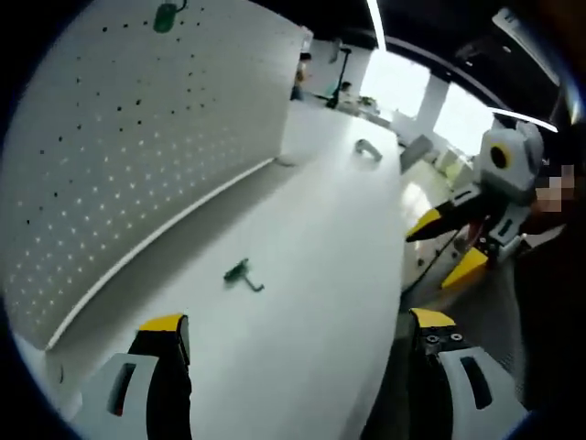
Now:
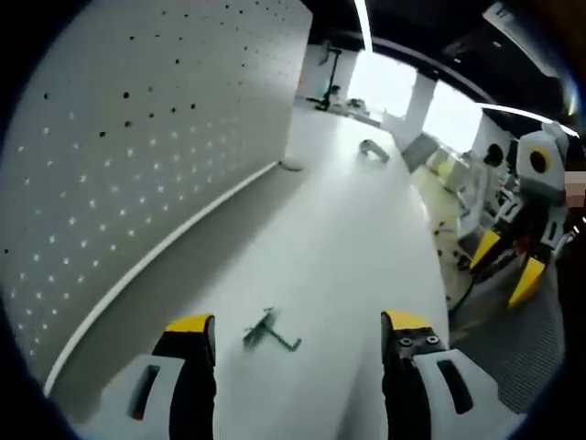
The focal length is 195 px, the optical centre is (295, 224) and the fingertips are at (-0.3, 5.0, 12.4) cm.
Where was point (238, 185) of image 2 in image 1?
[231, 180]
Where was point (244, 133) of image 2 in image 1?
[240, 132]
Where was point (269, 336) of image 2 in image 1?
[242, 280]
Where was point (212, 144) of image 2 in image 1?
[209, 143]
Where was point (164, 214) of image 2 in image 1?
[165, 204]
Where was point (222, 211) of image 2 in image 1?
[215, 203]
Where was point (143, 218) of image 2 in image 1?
[149, 207]
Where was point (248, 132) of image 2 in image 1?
[245, 131]
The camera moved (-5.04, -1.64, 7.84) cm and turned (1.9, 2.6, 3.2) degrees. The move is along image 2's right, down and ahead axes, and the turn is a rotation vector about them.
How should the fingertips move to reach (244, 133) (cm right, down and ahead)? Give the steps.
In image 1: (240, 132)
Lens distortion: too large to triangulate
Depth ~ 26.5 cm
Right of the camera ~ -7.8 cm
Down from the camera ~ -13.7 cm
Offset = (right, down, depth) - fingertips = (-7.8, -13.7, 26.5) - (-0.3, 5.0, 12.4) = (-7.5, -18.7, 14.1) cm
Between the fingers? no
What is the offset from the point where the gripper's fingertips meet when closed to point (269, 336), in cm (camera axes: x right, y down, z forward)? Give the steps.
In image 1: (242, 280)
Lens distortion: too large to triangulate
Depth ~ 15.2 cm
Right of the camera ~ -2.3 cm
Down from the camera ~ 10.0 cm
Offset = (right, down, depth) - fingertips = (-2.3, 10.0, 15.2) - (-0.3, 5.0, 12.4) = (-2.0, 5.0, 2.8) cm
Between the fingers? no
